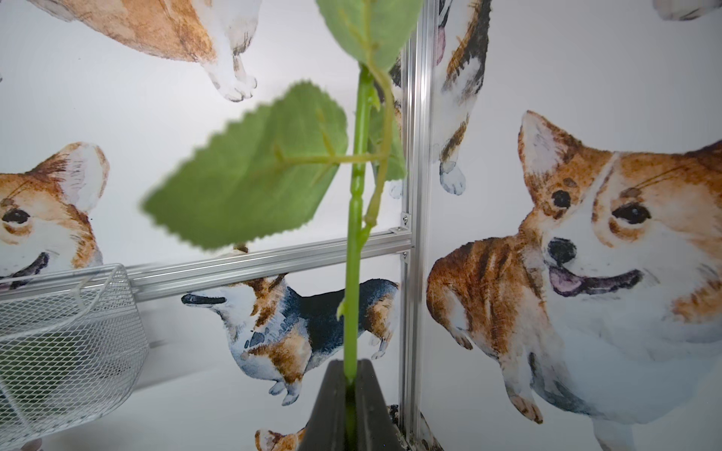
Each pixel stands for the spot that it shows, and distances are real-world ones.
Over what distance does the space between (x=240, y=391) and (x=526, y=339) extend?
45.5 centimetres

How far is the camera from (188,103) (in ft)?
1.093

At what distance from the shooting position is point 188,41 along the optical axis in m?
0.320

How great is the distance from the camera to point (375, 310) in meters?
0.505

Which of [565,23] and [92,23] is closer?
[565,23]

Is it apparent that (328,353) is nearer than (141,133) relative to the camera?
No

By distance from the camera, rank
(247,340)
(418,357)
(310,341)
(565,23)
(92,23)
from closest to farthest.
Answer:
(565,23) < (92,23) < (247,340) < (310,341) < (418,357)

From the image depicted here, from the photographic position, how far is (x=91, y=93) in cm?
29.9

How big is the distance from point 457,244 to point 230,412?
0.476m

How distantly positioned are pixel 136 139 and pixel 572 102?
0.492m

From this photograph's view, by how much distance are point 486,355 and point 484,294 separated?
3.41 inches

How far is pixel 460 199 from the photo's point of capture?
0.381m

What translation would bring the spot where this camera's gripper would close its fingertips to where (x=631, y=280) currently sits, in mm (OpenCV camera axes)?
(241, -9, 121)

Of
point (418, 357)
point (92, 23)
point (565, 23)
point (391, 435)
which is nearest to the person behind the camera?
point (391, 435)

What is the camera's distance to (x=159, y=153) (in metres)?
0.333

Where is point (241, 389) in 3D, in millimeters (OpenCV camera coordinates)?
(-192, 267, 447)

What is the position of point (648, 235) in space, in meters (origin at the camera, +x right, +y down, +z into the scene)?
(0.242, 0.005, 0.204)

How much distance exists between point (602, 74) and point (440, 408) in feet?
1.731

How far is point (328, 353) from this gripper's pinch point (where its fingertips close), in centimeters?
44.0

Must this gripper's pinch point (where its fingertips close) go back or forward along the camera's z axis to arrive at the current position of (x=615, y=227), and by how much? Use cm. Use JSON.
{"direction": "forward", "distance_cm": 12.7}

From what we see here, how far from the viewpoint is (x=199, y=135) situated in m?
0.344

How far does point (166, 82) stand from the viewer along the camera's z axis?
0.321 metres

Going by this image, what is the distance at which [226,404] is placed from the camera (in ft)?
1.447

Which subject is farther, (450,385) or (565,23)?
(450,385)

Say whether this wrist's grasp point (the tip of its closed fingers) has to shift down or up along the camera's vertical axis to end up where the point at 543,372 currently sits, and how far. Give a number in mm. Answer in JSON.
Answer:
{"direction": "down", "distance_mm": 107}

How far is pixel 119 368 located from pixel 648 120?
577 mm

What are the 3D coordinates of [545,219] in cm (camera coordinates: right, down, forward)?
(21.3, -0.9, 27.4)
